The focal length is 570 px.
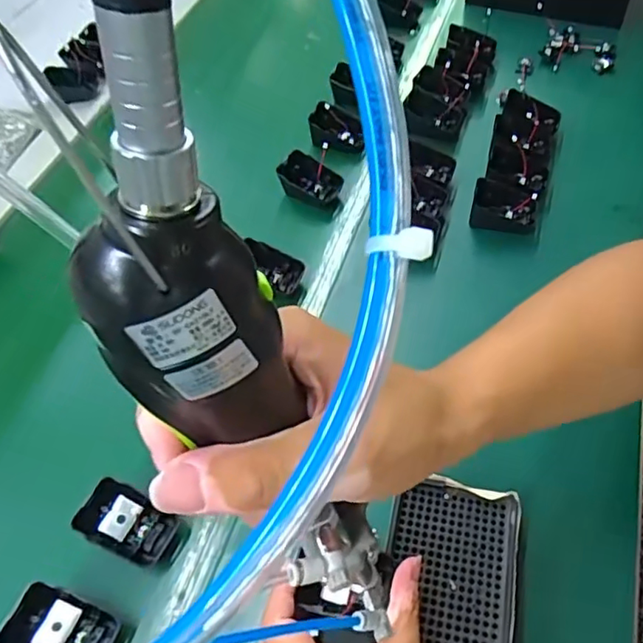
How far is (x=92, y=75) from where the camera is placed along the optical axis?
796 millimetres

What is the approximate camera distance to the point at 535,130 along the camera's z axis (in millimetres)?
628

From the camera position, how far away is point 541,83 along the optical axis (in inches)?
28.43

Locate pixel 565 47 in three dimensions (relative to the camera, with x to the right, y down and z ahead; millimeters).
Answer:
(330, -366, 713)

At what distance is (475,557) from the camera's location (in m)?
0.41

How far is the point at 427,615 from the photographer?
39.9cm

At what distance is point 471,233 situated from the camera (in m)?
0.59

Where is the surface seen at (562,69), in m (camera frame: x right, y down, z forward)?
(0.326, -0.337, 0.717)

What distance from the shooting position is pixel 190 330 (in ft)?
0.50

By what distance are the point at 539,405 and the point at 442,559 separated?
18.9cm

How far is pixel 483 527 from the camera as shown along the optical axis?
0.42 metres

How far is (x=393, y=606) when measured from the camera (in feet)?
1.21

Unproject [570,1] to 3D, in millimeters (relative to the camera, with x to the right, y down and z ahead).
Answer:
(360, -458, 762)
